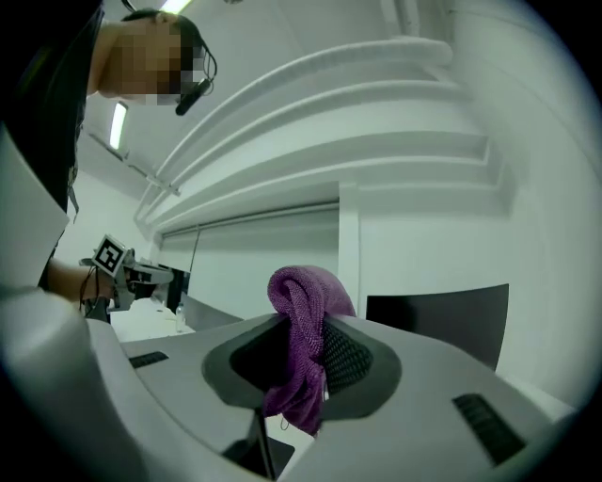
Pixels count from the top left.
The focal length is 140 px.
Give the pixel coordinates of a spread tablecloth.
The camera can't see the spread tablecloth from here.
